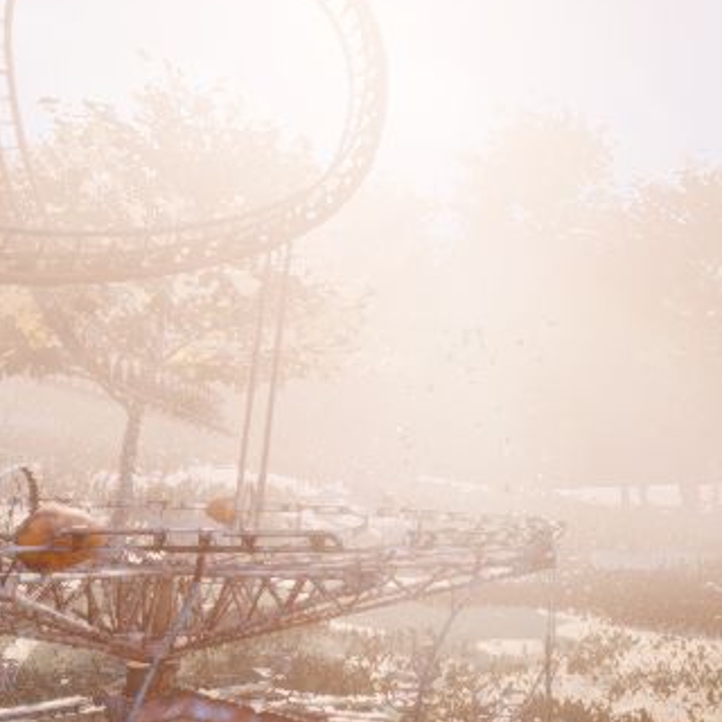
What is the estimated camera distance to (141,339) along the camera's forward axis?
29.1m

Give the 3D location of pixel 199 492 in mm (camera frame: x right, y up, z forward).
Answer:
(-9598, -7626, 49394)

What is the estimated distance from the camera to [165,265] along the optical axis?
20.8 meters

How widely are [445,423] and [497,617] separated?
1828 inches

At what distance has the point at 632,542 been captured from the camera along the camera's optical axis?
4978cm

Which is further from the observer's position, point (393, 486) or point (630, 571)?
point (393, 486)

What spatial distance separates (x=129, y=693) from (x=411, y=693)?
4951mm

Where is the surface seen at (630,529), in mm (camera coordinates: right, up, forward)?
(20953, -12394, 56374)

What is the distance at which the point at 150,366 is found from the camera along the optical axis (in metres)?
33.0

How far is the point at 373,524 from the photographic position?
1927 inches

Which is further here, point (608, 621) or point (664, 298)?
point (664, 298)

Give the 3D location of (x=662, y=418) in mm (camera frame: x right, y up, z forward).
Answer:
(27585, -4937, 64599)

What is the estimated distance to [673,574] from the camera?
3542 cm

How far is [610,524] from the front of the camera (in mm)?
57468

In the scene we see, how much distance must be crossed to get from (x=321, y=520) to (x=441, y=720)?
3129 centimetres

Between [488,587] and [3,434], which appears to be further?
[3,434]

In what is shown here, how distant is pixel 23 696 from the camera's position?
18.8m

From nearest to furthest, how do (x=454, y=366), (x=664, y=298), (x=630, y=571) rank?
(x=630, y=571)
(x=664, y=298)
(x=454, y=366)

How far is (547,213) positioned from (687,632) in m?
56.6

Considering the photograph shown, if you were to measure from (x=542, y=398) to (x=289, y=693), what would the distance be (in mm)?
52705

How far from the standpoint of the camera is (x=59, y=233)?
1824cm

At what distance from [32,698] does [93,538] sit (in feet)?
48.5

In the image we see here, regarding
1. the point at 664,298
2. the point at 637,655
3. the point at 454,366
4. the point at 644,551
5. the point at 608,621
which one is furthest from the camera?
the point at 454,366
